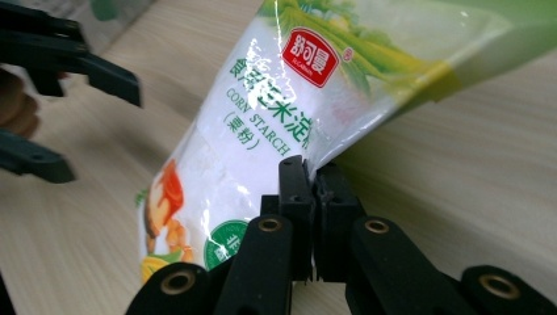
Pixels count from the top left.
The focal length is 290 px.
how far away is point 520,99 from the camera in this shot
about 16.0 cm

how far away is point 63,284 from the camera in this shot
about 21.5 cm

how far away is point 62,38 from the camera in this shot
about 19.3 cm

how far away is point 373,112 from the camera in this shot
about 8.9 cm

